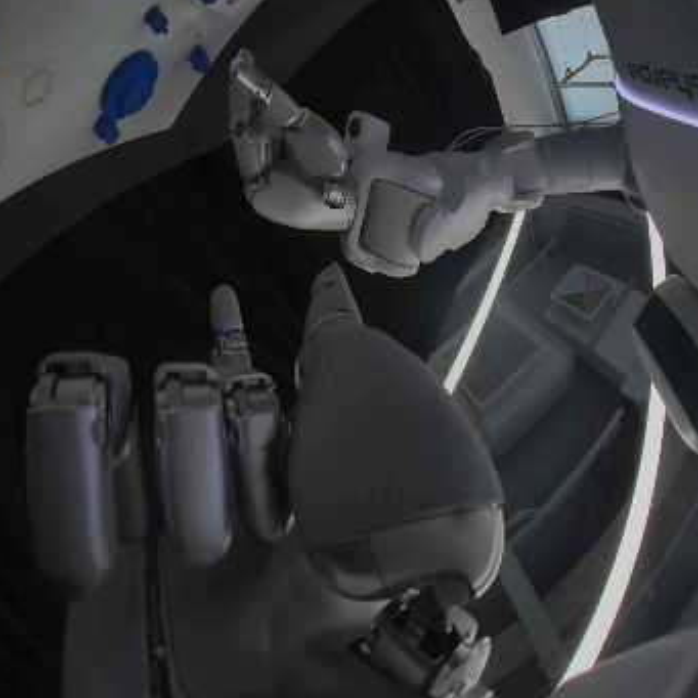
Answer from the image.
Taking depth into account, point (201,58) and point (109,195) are 203 mm apart.
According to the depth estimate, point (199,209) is 633 mm from the camera.
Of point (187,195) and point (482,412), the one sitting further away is point (482,412).
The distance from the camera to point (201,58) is 190 mm.
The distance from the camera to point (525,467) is 2095 mm.
